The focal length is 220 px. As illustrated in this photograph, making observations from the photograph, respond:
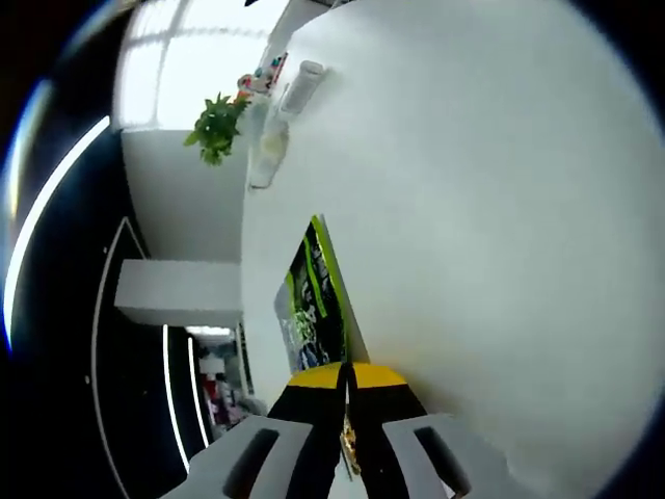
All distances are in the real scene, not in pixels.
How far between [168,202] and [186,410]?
457.6 centimetres

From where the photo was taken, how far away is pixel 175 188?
2.095m

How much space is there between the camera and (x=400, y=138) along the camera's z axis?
0.092m

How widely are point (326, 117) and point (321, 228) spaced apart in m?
0.108

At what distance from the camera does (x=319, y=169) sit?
0.176 metres

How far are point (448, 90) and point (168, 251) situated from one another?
4158mm

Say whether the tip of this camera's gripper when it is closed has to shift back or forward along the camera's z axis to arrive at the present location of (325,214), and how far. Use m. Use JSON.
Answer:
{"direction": "forward", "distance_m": 0.036}

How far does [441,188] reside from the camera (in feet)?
0.242

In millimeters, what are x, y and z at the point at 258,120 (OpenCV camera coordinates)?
(-383, -640, 785)

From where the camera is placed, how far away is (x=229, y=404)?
3543 mm

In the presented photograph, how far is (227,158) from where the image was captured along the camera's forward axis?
208.1cm

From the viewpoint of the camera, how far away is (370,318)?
0.359 feet

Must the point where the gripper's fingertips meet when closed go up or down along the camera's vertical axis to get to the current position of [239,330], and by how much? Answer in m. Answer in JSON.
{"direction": "down", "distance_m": 0.717}

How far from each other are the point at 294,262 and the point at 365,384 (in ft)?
0.456

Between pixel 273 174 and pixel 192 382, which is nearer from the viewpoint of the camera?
pixel 273 174

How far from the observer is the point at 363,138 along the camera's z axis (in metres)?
0.120

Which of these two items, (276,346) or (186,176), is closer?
(276,346)

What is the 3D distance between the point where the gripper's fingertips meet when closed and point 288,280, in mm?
117

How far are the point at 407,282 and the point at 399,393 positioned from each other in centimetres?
4.6

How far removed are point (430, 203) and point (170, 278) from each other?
3.082 meters

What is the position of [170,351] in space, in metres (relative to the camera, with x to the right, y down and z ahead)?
(-4.075, 2.111, 3.686)

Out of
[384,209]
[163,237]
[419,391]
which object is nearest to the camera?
[419,391]

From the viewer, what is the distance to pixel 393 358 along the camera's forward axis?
0.304ft

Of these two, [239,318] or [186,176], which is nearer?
[186,176]

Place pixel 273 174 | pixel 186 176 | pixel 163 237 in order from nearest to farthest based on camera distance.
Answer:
pixel 273 174 < pixel 186 176 < pixel 163 237

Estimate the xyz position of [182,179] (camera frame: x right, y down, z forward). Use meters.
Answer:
(-1.996, -1.029, 2.045)

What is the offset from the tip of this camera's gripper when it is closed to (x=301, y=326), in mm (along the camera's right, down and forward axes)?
(-35, 8, 67)
